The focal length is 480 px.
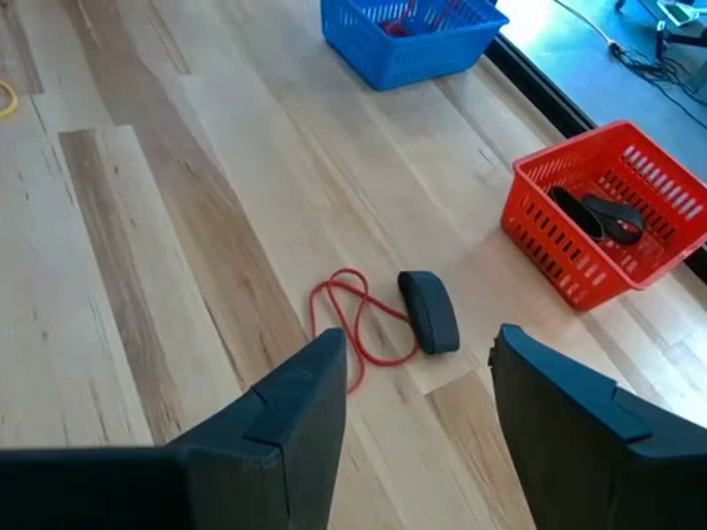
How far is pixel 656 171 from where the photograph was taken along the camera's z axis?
0.37 meters

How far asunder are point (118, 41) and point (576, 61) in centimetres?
265.2

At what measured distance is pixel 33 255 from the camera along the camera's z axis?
262 millimetres

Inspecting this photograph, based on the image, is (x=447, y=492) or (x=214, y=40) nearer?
(x=447, y=492)

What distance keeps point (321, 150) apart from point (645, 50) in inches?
123.40

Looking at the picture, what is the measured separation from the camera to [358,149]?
0.37m

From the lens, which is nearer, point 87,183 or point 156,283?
point 156,283

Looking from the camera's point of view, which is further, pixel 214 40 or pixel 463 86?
pixel 463 86

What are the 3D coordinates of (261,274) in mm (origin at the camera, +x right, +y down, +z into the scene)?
(-54, 6, 286)

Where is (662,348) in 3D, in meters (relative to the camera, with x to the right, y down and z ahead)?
(0.216, 0.058, 0.321)

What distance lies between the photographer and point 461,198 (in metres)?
0.36

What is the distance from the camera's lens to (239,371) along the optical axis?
0.816 ft

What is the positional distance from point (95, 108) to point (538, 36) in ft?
9.00

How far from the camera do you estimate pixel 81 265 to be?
0.26m

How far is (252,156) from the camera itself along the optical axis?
0.34m

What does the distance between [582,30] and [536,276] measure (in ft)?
9.83

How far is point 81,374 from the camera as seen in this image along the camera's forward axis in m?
0.23

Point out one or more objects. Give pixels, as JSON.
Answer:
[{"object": "thick black band", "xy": [429, 311]}, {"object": "red band", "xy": [388, 306]}]
